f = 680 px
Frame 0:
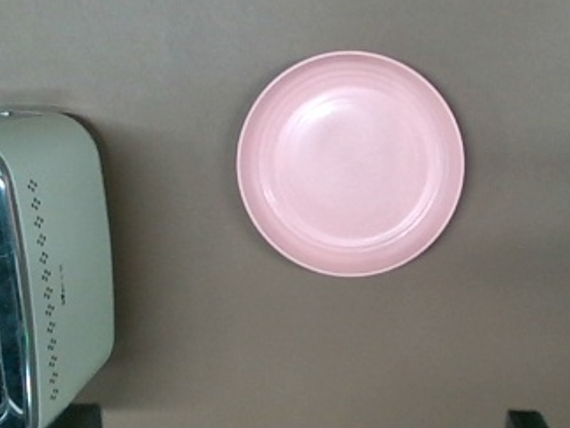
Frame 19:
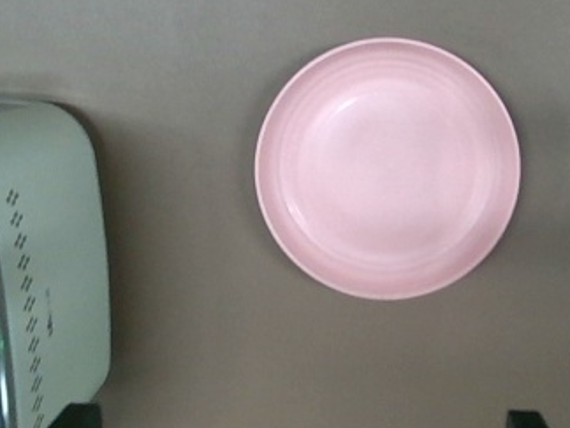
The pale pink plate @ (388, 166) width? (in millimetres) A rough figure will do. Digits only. 201
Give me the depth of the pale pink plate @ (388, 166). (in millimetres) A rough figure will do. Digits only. 532
